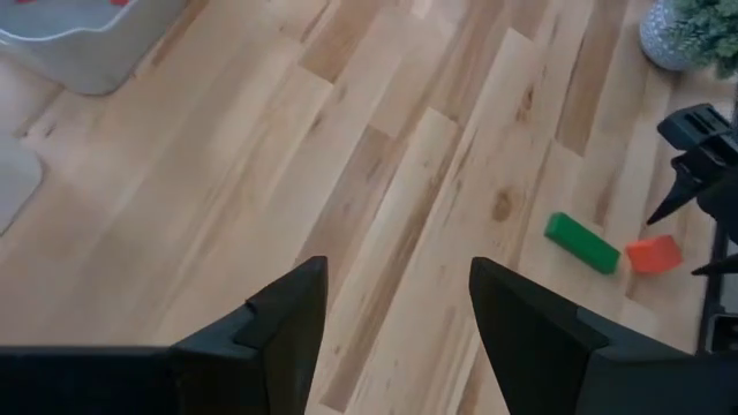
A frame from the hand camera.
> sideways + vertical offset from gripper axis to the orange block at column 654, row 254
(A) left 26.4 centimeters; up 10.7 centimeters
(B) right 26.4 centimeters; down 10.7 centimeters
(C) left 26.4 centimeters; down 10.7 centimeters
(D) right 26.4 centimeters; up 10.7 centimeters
(B) right 26.4 centimeters; down 10.7 centimeters
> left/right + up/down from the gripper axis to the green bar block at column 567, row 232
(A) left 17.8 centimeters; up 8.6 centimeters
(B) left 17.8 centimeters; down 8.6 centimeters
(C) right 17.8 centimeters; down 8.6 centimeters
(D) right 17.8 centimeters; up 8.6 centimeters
(C) right 17.8 centimeters; down 8.6 centimeters
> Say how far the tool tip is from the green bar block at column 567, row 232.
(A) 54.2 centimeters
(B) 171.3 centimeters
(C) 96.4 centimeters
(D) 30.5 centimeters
(D) 30.5 centimeters
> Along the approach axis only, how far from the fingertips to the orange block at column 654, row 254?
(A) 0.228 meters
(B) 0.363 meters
(A) 0.228 meters
